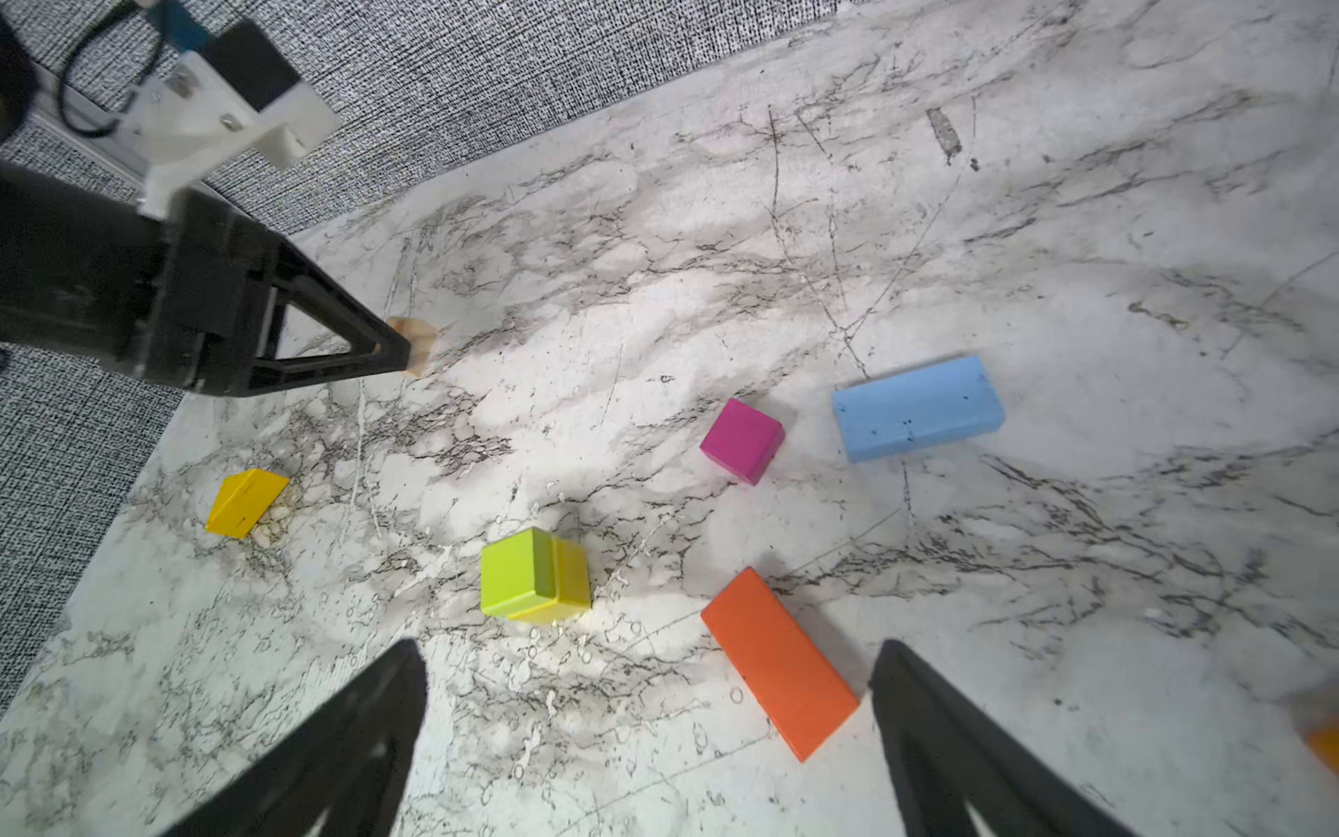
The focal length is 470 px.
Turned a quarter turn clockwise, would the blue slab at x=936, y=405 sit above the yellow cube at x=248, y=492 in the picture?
No

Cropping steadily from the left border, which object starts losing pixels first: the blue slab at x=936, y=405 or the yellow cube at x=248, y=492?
The yellow cube

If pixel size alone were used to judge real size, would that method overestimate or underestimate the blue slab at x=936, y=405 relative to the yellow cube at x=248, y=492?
Overestimate

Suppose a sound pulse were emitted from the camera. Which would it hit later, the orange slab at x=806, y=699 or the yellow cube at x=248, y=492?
The yellow cube

